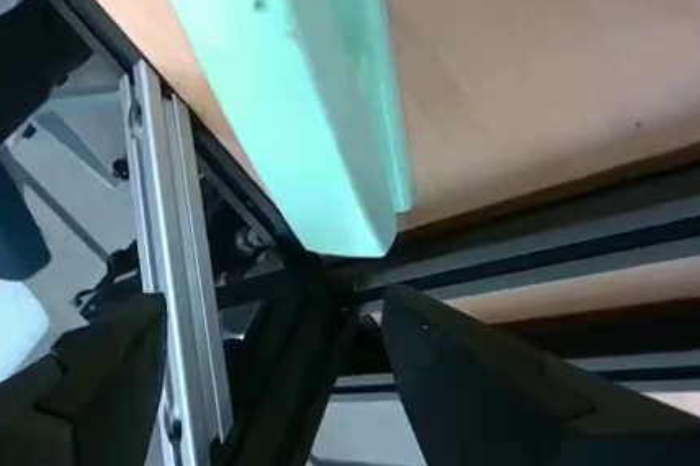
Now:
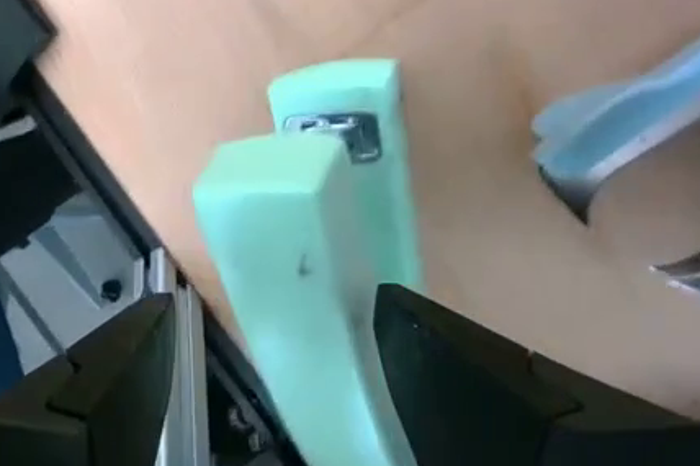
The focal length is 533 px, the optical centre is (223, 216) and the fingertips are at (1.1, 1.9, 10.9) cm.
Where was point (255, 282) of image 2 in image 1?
[213, 23]
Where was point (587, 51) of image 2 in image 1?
out of view
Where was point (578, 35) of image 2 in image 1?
out of view
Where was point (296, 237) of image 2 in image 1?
out of view
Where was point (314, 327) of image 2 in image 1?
[274, 66]
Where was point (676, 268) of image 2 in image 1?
out of view
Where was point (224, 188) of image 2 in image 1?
out of view
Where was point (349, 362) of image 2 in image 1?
[312, 103]
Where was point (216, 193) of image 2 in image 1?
out of view
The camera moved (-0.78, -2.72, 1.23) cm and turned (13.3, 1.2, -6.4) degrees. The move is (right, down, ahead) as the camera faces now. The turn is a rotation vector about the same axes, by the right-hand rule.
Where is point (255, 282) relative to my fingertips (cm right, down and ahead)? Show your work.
Match in image 1: (213, 23)
Lens distortion: small
With the camera's turn undone = (213, 23) rotated by (-13.3, -1.2, 6.4) degrees = (216, 153)
Parallax in y = 153 - 282 = -129 px
Pixels from centre = 153 - 216 = -63 px
Depth = (focal length · move down - pixels from centre · move ahead) / parallax = (533 · (-2.72) - (-63) · 1.23) / (-129) = (-1449.76 - (-77.49)) / (-129) = -1372.27 / (-129) = 10.6 cm
Right of the camera = (x - centre x) · depth / focal length = (255 - 223) · 10.6 / 533 = 0.6 cm
Down from the camera = (y - centre y) · depth / focal length = (282 - 216) · 10.6 / 533 = 1.3 cm
Offset = (right, down, depth) - fingertips = (0.6, 1.3, 10.6) - (1.1, 1.9, 10.9) = (-0.5, -0.6, -0.3) cm
Would the fingertips close on that exact spot? yes
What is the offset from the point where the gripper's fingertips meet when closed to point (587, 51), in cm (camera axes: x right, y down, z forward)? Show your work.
Match in image 1: out of view, so can't triangulate
Depth ≈ 10.8 cm
Right of the camera = (x - centre x) · depth / focal length = (587 - 223) · 10.8 / 533 = 7.4 cm
Down from the camera = (y - centre y) · depth / focal length = (51 - 216) · 10.8 / 533 = -3.3 cm
Offset = (right, down, depth) - fingertips = (7.4, -3.3, 10.8) - (1.1, 1.9, 10.9) = (6.3, -5.2, -0.1) cm
Would the fingertips close on that exact spot? no
